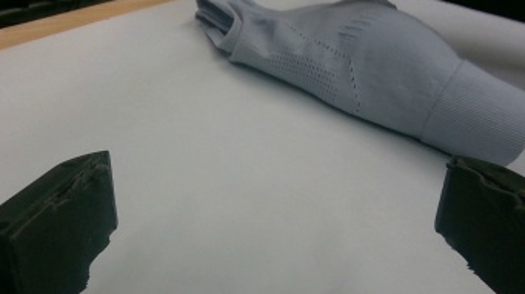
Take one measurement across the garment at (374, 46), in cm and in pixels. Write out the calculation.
Actual span ≈ 9.0 cm
Endpoints: (346, 111), (393, 5)
Span in the image = sqrt((393 - 346)^2 + (111 - 5)^2) = 116 px
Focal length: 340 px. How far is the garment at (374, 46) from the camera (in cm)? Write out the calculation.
Depth = focal length * actual span / span in the image = 340 * 9.0 / 116 = 26.4 cm
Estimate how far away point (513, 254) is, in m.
0.068
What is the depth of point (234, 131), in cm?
25.0
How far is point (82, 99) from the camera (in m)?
0.269
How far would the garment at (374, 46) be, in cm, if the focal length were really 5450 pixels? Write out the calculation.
Depth = focal length * actual span / span in the image = 5450 * 9.0 / 116 = 422.8 cm
